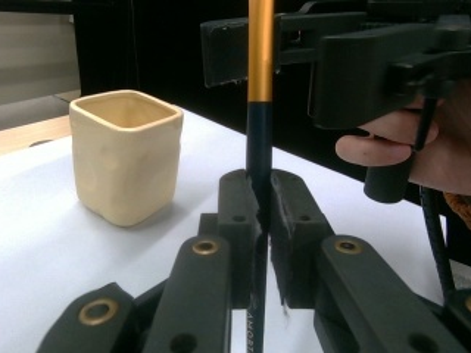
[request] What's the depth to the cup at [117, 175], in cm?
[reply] approximately 28.2 centimeters
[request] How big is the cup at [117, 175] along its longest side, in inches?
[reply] approximately 5.5 inches
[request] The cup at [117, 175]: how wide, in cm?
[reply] approximately 9.9 centimeters
